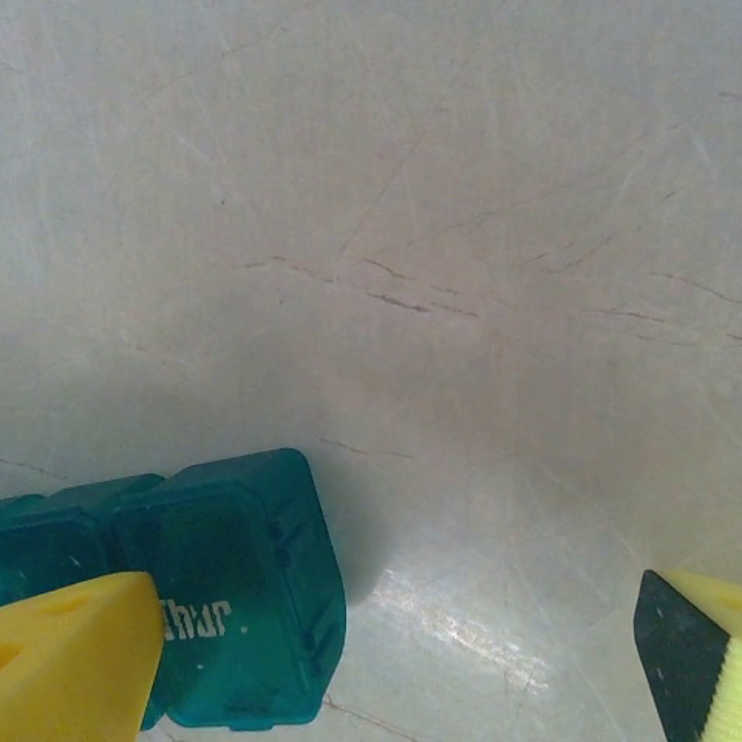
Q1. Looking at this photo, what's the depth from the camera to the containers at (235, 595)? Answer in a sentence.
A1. The picture puts the containers at (235, 595) at a depth of 0.09 m.

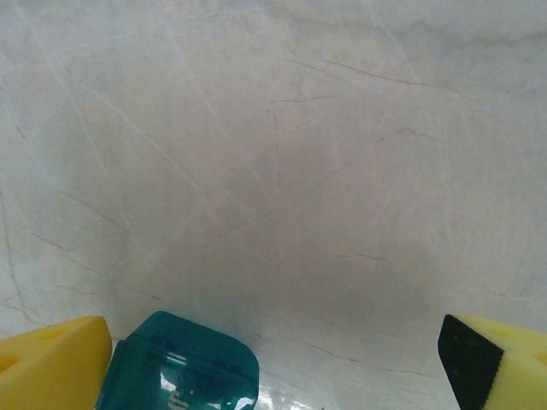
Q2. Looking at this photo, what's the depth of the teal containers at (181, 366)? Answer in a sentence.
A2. The picture puts the teal containers at (181, 366) at a depth of 0.09 m.

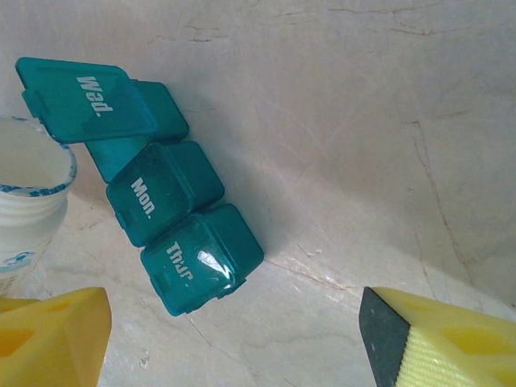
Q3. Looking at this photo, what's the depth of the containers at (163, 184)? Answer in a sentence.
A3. The picture puts the containers at (163, 184) at a depth of 0.13 m.

